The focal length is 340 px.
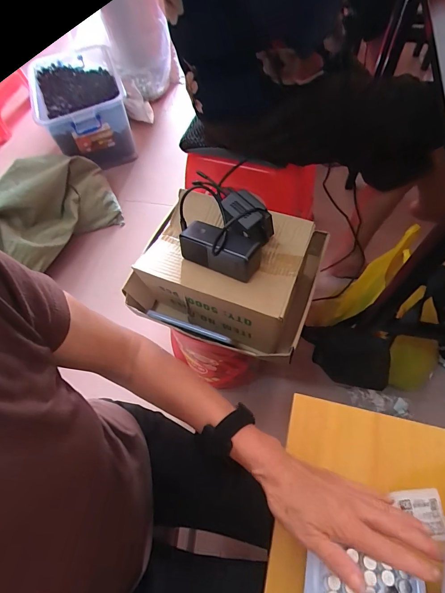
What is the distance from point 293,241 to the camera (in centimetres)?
58.0

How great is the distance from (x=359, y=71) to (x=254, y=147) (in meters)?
0.226

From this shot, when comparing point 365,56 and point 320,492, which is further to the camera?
point 365,56

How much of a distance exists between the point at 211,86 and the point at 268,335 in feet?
1.450

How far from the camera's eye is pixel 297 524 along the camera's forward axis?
11.85 inches

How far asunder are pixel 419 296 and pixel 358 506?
0.374 metres

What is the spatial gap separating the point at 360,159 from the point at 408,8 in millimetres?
559

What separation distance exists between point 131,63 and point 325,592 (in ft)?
5.445

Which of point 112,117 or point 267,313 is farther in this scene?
point 112,117

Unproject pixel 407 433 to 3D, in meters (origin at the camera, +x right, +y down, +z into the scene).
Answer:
(0.229, 0.171, 0.422)

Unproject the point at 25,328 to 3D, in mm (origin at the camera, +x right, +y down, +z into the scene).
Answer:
(-145, 24, 250)

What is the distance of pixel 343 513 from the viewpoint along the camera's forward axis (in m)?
0.306

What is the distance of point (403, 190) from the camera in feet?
2.675

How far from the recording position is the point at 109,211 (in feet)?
3.851

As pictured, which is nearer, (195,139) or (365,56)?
(195,139)

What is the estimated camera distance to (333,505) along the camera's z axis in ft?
1.015

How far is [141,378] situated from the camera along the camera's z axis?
378mm

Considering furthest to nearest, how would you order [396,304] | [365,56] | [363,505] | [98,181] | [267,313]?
1. [365,56]
2. [98,181]
3. [396,304]
4. [267,313]
5. [363,505]

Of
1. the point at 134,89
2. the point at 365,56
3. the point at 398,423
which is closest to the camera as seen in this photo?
the point at 398,423

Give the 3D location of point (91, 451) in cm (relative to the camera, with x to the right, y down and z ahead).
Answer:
(-11.5, 13.6, 29.8)

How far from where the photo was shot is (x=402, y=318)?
603 millimetres

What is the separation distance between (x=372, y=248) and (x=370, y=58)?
2.903 feet

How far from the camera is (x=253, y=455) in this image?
1.101 feet
